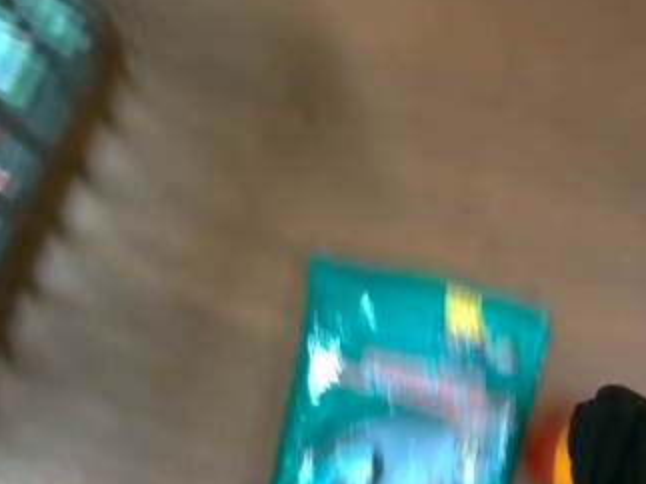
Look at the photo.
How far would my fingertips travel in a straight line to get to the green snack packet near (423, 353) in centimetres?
27.9 cm

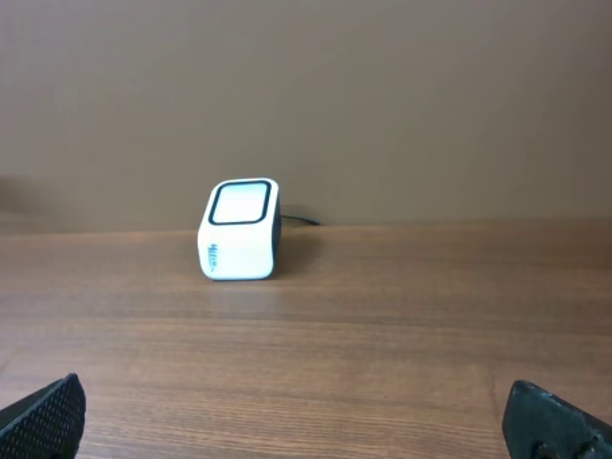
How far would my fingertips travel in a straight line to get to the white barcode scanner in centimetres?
42.3 cm

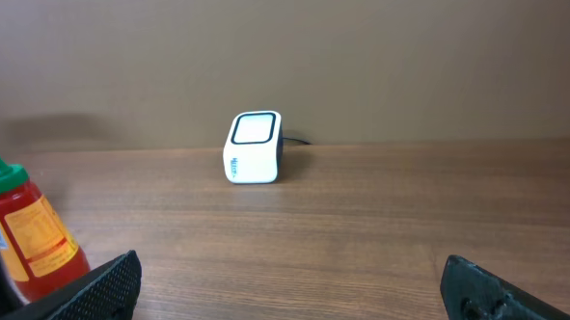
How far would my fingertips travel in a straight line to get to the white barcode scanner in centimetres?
42.9 cm

